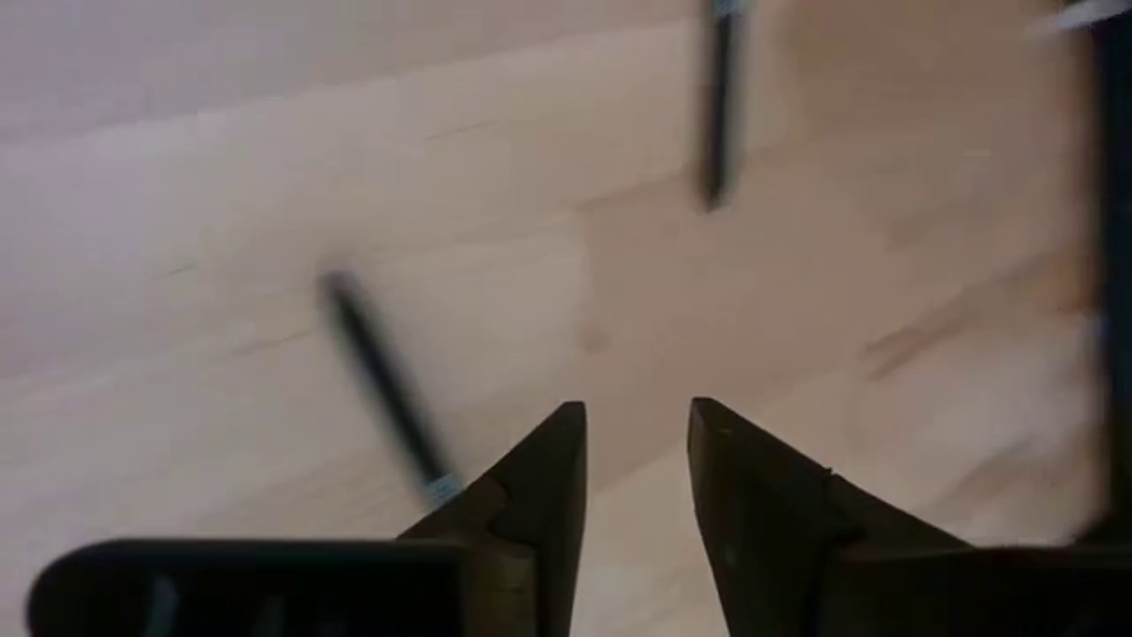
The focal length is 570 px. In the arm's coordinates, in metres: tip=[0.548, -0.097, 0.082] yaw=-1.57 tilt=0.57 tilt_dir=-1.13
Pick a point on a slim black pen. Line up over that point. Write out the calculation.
Slim black pen: at (386, 386)
Going straight down, the gripper lands at: (476, 360)
Error right in the picture: about -0.028 m
Error up in the picture: about -0.004 m
Picture right, in the arm's axes = (cos(yaw), sin(yaw)) = (cos(-1.57), sin(-1.57)) = (0.001, -1.000)
Picture up, in the arm's axes = (-sin(yaw), cos(yaw)) = (1.000, 0.001)
Move = error right * picture right + error up * picture up = -0.028 * (0.001, -1.000) + (-0.004) * (1.000, 0.001) = (-0.004, 0.028) m
Target = tip + move = (0.548, -0.097) + (-0.004, 0.028) = (0.544, -0.069) m
Length of the move = sqrt((-0.004)^2 + 0.028^2) = 0.028 m
Lined up already (within 0.02 m)? 0.028 >= 0.02, so no
